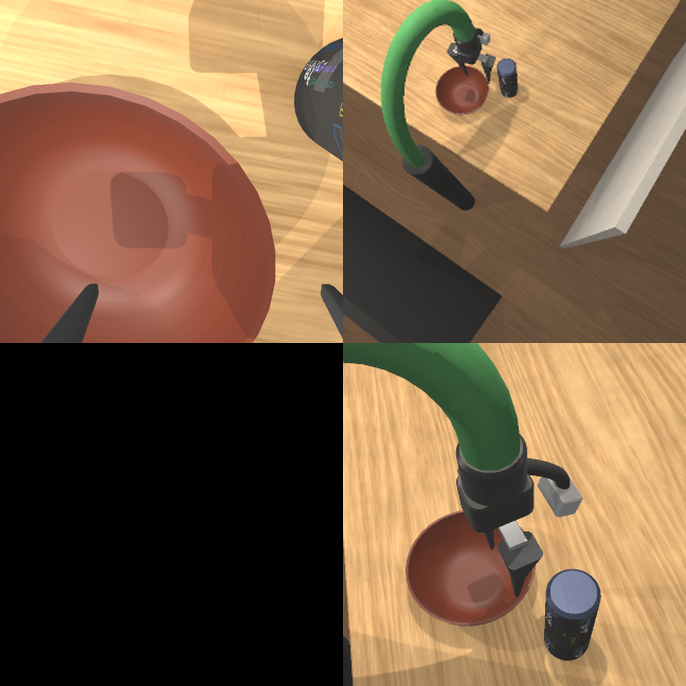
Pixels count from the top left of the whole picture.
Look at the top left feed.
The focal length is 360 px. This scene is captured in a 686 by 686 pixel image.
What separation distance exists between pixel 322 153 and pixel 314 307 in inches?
3.65

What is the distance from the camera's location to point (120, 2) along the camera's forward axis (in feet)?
0.535

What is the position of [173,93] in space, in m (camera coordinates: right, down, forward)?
(0.001, -0.038, 0.174)

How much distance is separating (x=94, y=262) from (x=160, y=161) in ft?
0.234

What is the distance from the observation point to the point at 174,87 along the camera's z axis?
17.3 cm

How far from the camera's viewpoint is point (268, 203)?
189 millimetres

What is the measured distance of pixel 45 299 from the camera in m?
0.198

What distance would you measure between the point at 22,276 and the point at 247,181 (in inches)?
5.28

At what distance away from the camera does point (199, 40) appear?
0.545 ft

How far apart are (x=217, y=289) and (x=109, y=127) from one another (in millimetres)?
96

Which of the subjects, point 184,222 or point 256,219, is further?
point 184,222

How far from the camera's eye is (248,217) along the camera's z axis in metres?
0.151

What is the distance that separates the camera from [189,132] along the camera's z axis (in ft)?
0.443

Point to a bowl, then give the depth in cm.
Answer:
(104,222), 19.2 cm

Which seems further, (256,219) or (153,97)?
(153,97)

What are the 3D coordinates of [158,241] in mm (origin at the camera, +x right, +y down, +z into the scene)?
(-7, 38, 194)

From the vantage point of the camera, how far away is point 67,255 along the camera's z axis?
20.0cm
